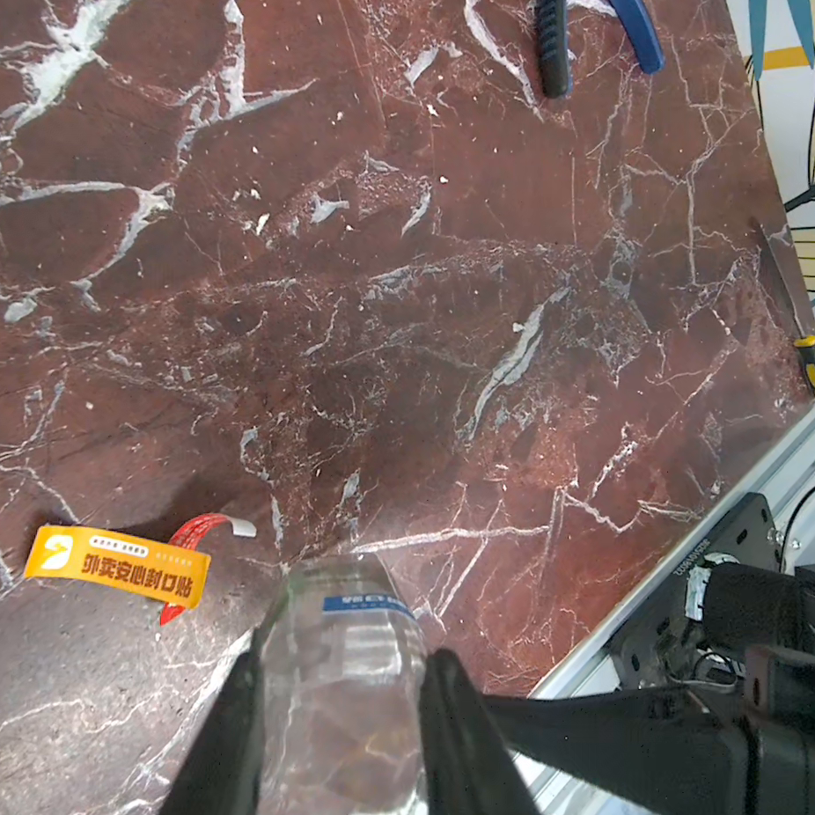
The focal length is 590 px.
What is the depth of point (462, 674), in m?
0.082
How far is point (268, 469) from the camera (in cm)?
30.1
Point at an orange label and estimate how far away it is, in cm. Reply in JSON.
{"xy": [73, 552], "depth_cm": 25.6}
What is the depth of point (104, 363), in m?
0.268
